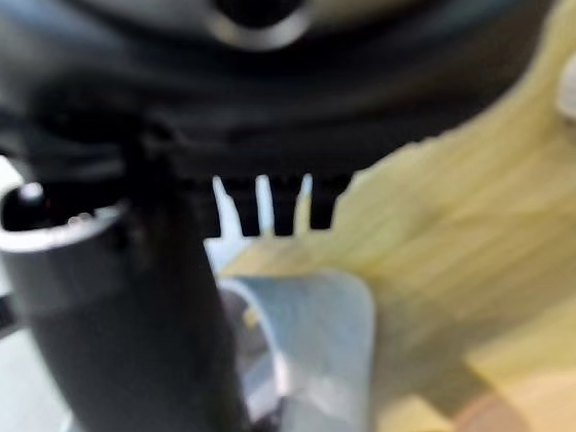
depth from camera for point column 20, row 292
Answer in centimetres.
5.3
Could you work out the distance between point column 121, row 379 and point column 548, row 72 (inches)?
9.8
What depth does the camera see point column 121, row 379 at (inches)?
2.4
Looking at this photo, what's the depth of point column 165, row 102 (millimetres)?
50
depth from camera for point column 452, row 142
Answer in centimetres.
20.6
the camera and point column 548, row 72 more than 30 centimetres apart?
No
